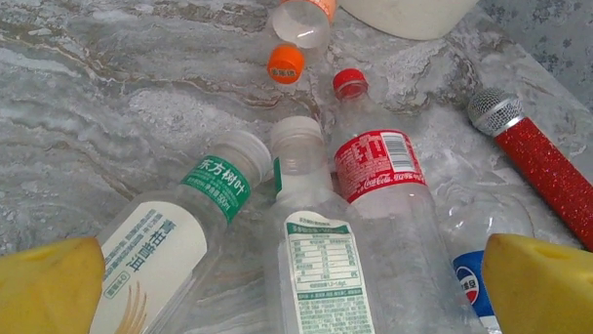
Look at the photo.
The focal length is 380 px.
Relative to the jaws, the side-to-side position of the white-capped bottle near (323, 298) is 1.8 centimetres to the right.
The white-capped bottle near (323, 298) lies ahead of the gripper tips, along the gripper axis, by 7.5 centimetres.
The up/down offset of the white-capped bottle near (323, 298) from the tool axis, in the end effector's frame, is 10.7 centimetres down.
